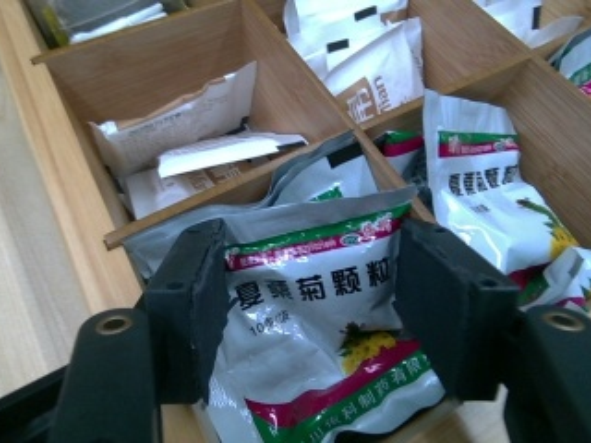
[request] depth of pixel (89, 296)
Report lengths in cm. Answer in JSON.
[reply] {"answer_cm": 8.7}
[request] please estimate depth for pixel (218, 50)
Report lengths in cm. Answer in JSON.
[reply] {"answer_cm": 14.9}
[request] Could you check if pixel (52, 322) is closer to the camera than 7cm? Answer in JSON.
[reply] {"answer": false}
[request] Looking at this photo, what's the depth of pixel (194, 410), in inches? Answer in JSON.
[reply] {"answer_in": 2.7}
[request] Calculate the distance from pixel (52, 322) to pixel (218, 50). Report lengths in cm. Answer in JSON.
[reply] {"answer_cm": 12.4}
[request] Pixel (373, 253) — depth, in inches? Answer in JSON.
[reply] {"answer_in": 3.6}
